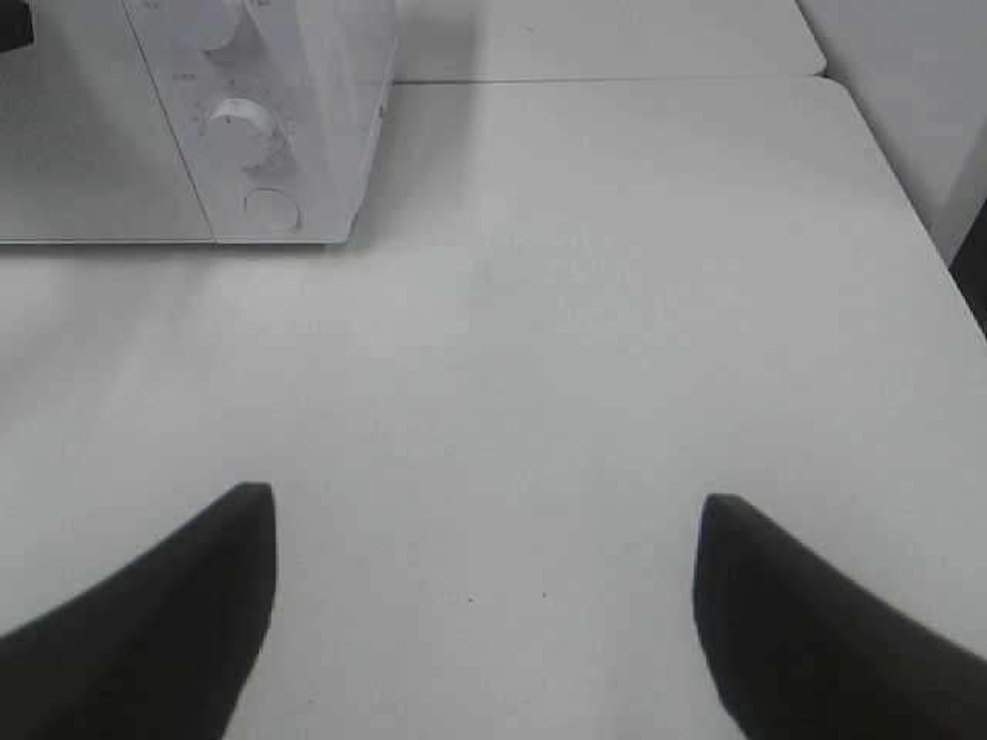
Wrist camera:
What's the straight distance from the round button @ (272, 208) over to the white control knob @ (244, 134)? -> Around 69 mm, point to point.
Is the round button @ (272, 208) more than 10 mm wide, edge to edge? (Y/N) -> Y
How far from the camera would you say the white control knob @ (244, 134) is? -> It's roughly 454 mm from the lens.
